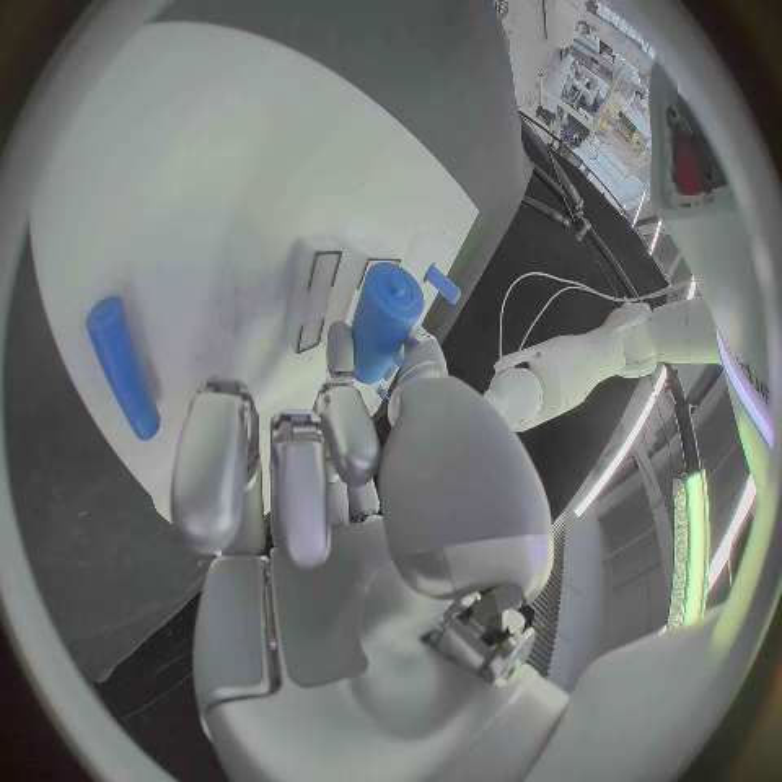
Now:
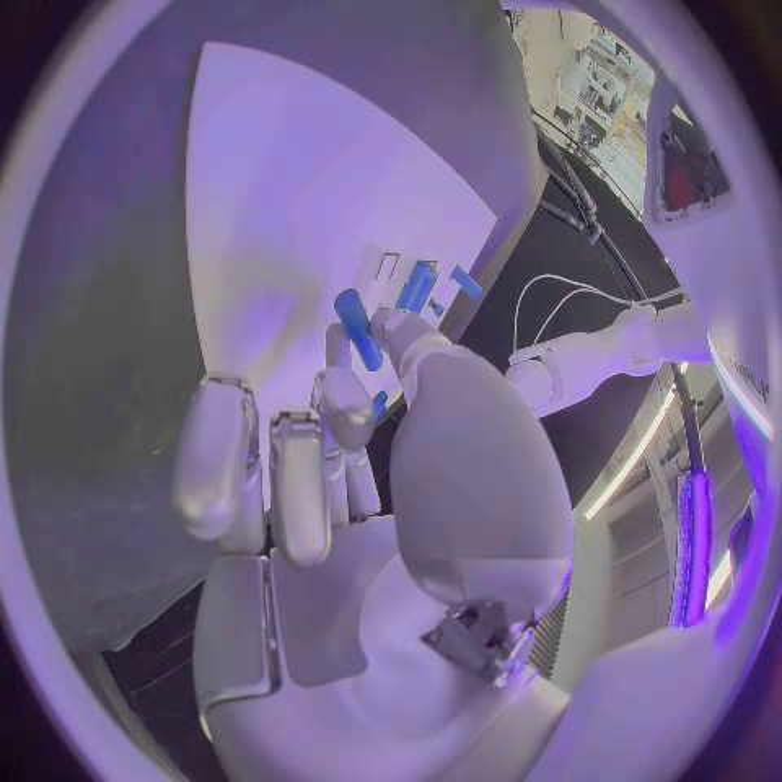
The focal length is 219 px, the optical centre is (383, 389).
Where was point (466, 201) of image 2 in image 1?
[439, 185]
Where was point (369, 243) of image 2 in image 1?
[294, 241]
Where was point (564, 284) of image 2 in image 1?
[551, 282]
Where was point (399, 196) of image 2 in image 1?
[336, 172]
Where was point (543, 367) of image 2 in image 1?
[531, 374]
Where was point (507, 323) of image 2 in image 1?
[492, 326]
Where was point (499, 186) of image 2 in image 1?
[479, 172]
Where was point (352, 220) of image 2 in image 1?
[260, 211]
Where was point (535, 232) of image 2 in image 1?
[519, 229]
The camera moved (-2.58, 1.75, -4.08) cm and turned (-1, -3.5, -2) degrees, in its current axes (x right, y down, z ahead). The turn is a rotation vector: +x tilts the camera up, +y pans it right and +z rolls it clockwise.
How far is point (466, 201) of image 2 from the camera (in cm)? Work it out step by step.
Same point in image 1: (439, 185)
Lens distortion: too large to triangulate
Depth by eye: about 19.0 cm
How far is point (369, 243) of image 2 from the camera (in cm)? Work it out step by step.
Same point in image 1: (294, 241)
Lens distortion: too large to triangulate
Depth by eye: about 13.4 cm
